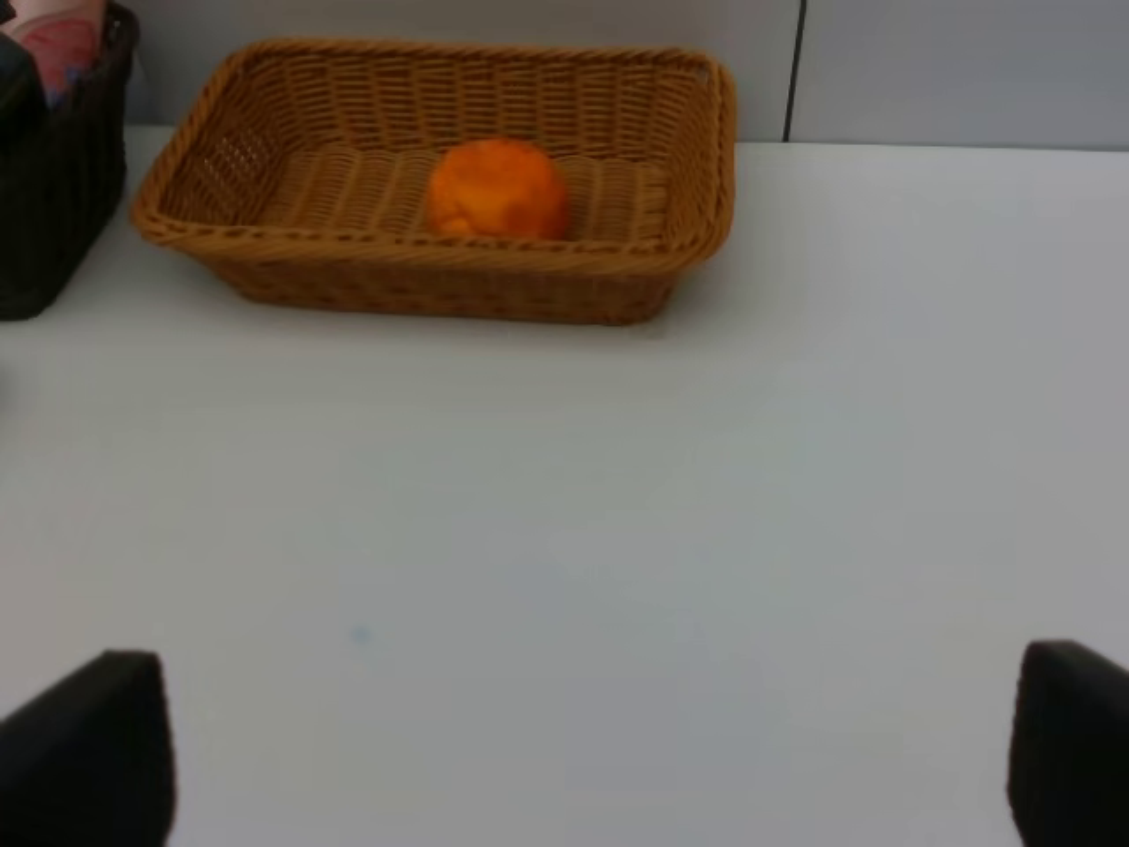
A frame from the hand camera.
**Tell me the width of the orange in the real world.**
I'd estimate 7.2 cm.

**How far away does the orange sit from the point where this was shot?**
It's 53.2 cm away.

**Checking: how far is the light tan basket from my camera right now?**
Its depth is about 53.6 cm.

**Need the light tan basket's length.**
About 29.7 cm, I think.

